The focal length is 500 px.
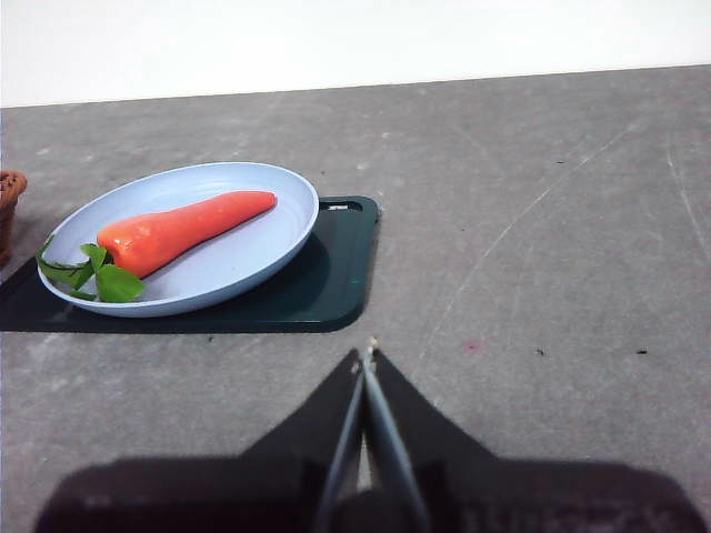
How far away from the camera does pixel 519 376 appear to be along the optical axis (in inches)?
10.46

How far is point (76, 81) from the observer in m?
0.783

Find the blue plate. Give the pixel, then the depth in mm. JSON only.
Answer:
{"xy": [257, 250], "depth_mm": 377}

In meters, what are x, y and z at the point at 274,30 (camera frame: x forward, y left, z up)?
(0.708, 0.126, 0.330)

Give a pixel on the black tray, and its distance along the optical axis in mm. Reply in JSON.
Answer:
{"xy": [323, 279], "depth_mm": 343}

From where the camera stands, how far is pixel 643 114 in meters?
0.541

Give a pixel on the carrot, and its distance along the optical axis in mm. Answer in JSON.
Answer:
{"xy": [179, 232], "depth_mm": 362}

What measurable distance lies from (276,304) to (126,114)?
1.780 ft

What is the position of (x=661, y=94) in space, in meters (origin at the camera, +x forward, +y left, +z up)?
(0.584, -0.345, 0.198)

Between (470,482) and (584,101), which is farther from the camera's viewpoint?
(584,101)

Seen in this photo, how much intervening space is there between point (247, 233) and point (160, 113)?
415mm

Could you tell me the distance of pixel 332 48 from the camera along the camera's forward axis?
0.714 metres

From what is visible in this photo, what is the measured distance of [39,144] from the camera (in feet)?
2.127

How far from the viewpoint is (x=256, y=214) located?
16.32 inches

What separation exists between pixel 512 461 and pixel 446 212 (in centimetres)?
36.4

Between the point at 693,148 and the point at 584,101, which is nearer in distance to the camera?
the point at 693,148

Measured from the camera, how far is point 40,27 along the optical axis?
73.9 cm

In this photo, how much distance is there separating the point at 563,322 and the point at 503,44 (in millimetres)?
518

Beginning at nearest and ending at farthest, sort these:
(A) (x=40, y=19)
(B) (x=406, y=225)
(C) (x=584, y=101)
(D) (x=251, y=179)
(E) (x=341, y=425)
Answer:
(E) (x=341, y=425), (B) (x=406, y=225), (D) (x=251, y=179), (C) (x=584, y=101), (A) (x=40, y=19)

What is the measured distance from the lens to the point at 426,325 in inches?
11.99
